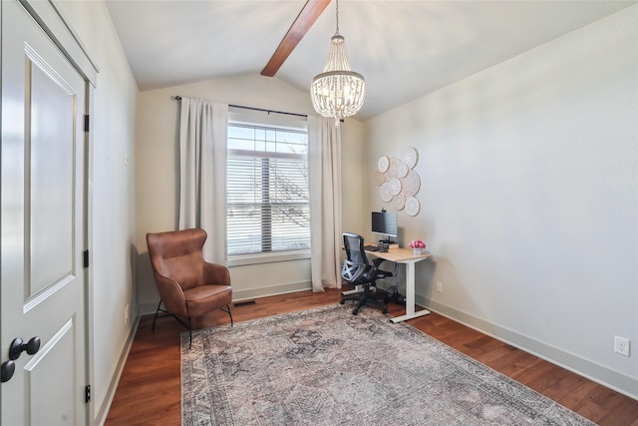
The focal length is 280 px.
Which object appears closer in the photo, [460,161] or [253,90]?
[460,161]

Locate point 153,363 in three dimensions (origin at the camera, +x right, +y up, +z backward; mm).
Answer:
(-1397, -1267, -2359)

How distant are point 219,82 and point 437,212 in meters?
3.28

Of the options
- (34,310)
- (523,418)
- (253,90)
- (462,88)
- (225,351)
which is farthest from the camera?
(253,90)

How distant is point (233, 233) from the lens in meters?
3.87

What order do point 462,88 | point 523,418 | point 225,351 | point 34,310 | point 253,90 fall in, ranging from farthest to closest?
point 253,90 → point 462,88 → point 225,351 → point 523,418 → point 34,310

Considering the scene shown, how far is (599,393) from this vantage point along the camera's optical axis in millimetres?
1980

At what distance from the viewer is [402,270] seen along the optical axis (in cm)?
398

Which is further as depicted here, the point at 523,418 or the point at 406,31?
the point at 406,31

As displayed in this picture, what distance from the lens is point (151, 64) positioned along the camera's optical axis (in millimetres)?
2771

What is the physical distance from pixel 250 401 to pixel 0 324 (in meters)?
1.54

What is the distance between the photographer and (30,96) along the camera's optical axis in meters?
0.97

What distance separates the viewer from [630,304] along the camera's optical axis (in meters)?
1.95

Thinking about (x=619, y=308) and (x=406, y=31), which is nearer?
(x=619, y=308)

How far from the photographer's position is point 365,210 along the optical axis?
466 cm

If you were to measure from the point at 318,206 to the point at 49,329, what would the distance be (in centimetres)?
331

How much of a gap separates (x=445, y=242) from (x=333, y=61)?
7.68ft

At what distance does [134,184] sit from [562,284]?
4.22 metres

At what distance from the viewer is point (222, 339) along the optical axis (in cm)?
275

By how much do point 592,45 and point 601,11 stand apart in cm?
21

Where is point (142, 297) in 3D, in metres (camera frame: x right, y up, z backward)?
(-2.12, -1.02, -3.36)

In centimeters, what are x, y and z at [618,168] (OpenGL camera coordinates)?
(212, 32, -199)

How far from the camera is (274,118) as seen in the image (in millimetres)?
4031
